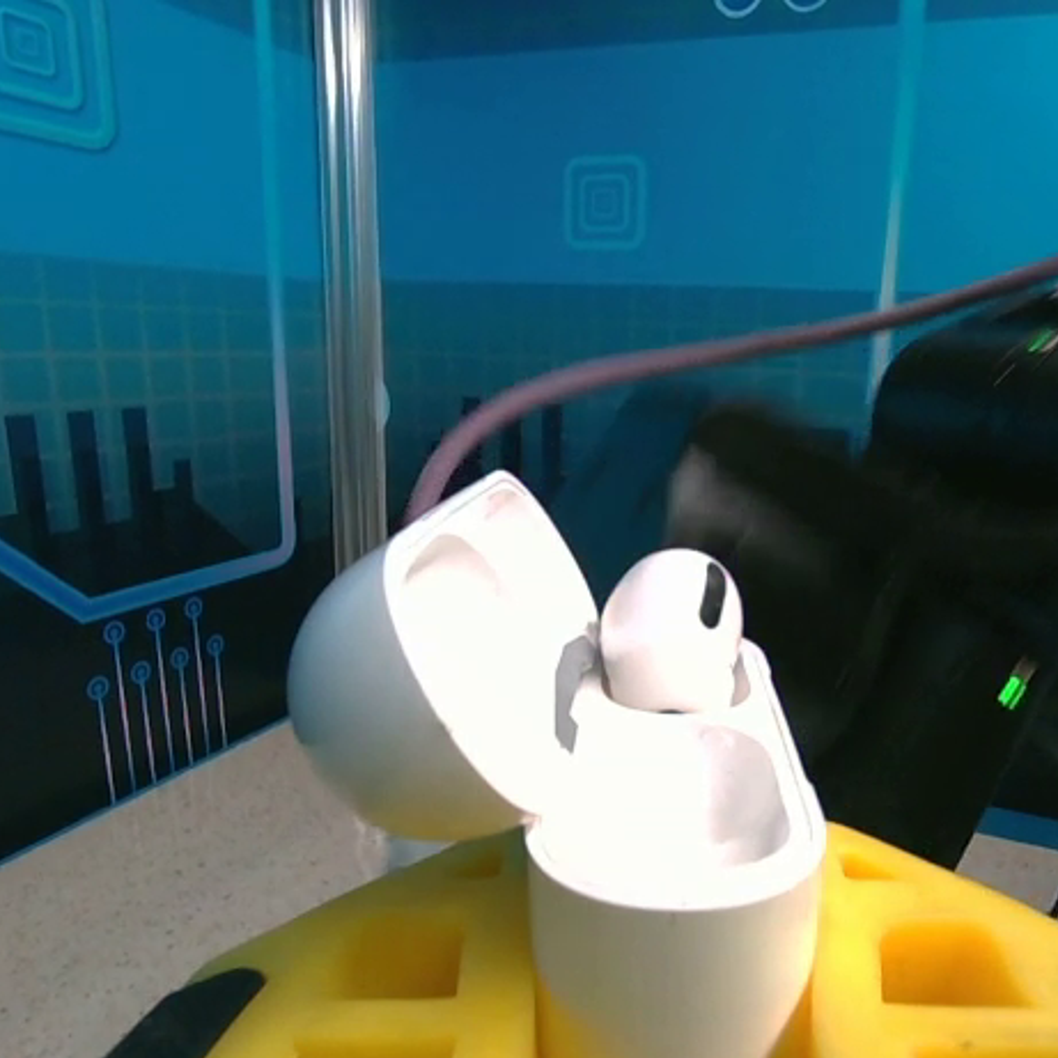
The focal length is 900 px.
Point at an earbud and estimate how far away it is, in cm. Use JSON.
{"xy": [673, 613], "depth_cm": 8.2}
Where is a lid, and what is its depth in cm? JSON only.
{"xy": [409, 728], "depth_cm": 5.6}
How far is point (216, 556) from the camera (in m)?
0.768
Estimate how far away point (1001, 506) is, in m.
0.201
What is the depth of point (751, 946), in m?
0.055
